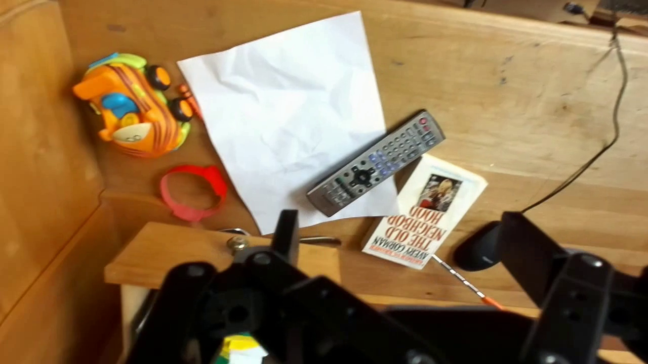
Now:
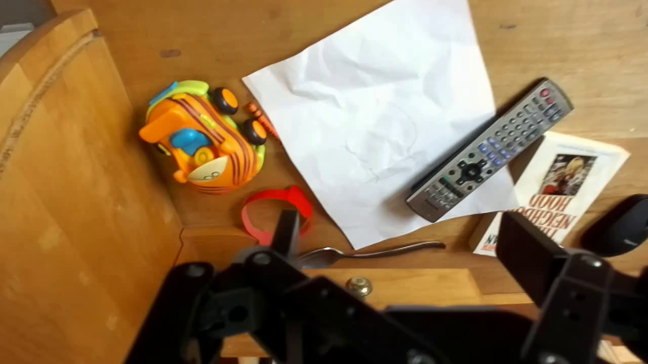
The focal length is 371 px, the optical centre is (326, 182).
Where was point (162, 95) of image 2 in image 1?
[102, 61]
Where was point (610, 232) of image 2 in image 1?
[473, 249]
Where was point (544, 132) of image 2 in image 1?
[422, 154]
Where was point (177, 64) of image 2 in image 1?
[121, 38]
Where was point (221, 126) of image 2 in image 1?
[150, 97]
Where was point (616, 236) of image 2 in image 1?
[478, 253]
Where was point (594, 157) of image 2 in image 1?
[460, 182]
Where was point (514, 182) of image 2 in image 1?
[397, 192]
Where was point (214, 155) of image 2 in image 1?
[139, 121]
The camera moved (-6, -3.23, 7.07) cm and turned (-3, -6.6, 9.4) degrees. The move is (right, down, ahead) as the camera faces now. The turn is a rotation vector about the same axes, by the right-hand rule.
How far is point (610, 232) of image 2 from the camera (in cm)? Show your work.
Match in image 1: (473, 249)
Lens distortion: small
With the camera's turn undone = (473, 249) rotated by (3, 6.6, -9.4) degrees = (532, 203)
Disparity in x = 532 - 610 = -78 px
Pixels from centre = 532 - 326 = 206 px
Depth = (focal length * move right - pixels from centre * move ahead) / disparity = (371 * (-6) - 206 * 7.07) / (-78) = (-2226 - 1456.42) / (-78) = -3682.42 / (-78) = 47.2 cm
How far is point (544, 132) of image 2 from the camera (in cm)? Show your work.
Match in image 1: (422, 154)
Lens distortion: small
With the camera's turn undone = (422, 154) rotated by (3, 6.6, -9.4) degrees = (462, 113)
Disparity in x = 462 - 544 = -82 px
Pixels from centre = 462 - 326 = 136 px
Depth = (focal length * move right - pixels from centre * move ahead) / disparity = (371 * (-6) - 136 * 7.07) / (-82) = (-2226 - 961.52) / (-82) = -3187.52 / (-82) = 38.9 cm
